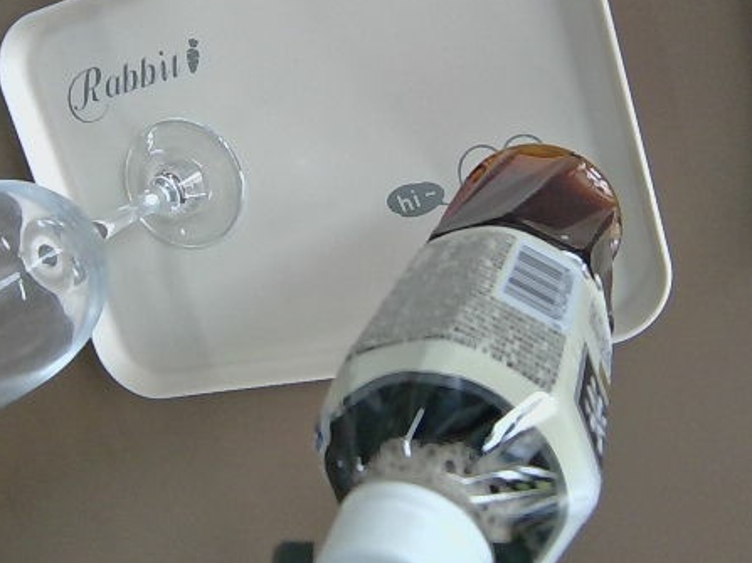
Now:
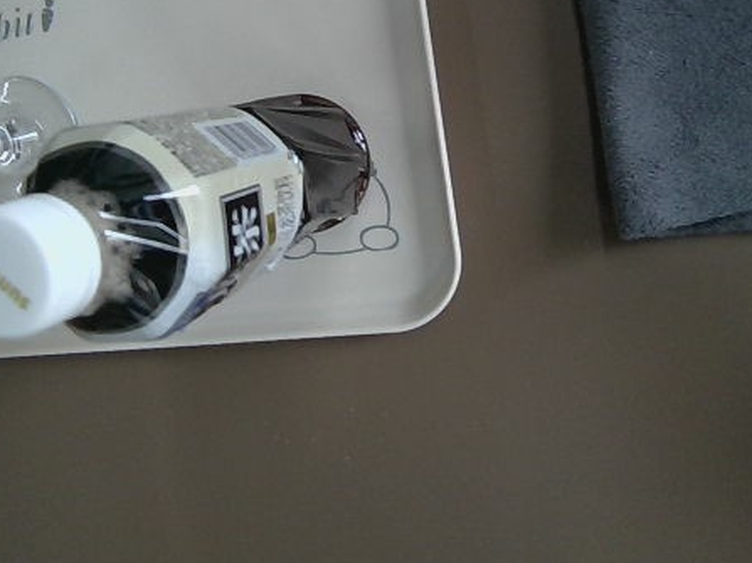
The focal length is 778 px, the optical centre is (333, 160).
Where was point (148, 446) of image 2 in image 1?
hidden
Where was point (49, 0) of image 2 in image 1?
[193, 41]
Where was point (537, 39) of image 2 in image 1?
[735, 28]
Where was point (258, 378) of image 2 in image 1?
hidden
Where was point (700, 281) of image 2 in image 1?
out of view
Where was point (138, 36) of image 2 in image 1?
[292, 67]
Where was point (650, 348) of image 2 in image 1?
out of view
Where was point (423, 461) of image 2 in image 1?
[637, 462]
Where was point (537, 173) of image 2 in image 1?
[744, 169]
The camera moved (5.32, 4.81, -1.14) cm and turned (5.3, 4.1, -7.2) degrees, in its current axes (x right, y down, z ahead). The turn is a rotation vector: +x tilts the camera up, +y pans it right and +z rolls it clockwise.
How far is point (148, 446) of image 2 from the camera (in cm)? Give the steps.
Match in image 1: hidden, so can't triangulate
Estimated depth ~ 41.2 cm
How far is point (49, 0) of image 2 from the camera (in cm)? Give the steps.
Match in image 1: (193, 41)
Lens distortion: small
Corrected for the turn = (193, 41) rotated by (-5.3, -4.1, 7.2) degrees = (148, 92)
Parallax in x = 148 - 49 = 99 px
Pixels from centre = 148 - 333 = -185 px
Depth = (focal length * move right - pixels from centre * move ahead) / parallax = (778 * 5.32 - (-185) * (-1.14)) / 99 = (4138.96 - 210.9) / 99 = 3928.06 / 99 = 39.7 cm
